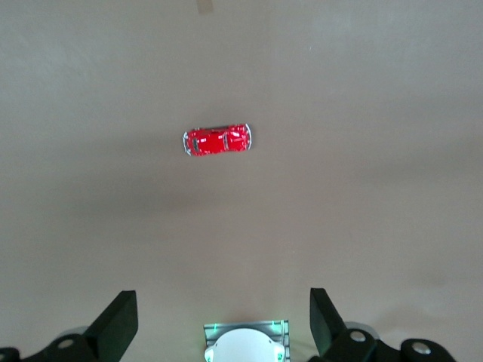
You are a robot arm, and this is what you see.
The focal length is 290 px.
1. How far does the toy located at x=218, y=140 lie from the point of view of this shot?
~48.8 cm.
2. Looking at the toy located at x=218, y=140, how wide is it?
~4.4 cm.
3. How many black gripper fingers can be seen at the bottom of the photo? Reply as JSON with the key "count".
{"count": 2}
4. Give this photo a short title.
Toy Car Before the Gripper
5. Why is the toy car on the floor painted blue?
The toy car isn't blue; it's red.
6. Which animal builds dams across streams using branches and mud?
The beaver
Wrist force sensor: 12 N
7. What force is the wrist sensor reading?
The wrist force sensor reads 12 N.
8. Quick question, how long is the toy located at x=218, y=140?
~11.8 cm.
